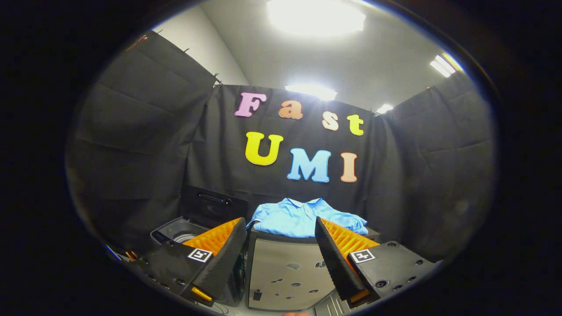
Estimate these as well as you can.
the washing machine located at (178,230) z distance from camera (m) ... 0.49
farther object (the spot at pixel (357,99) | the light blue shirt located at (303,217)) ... spot at pixel (357,99)
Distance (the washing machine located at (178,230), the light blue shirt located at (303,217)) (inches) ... 24
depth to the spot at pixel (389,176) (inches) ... 37
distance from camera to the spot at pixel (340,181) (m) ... 1.18
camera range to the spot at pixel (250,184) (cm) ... 117
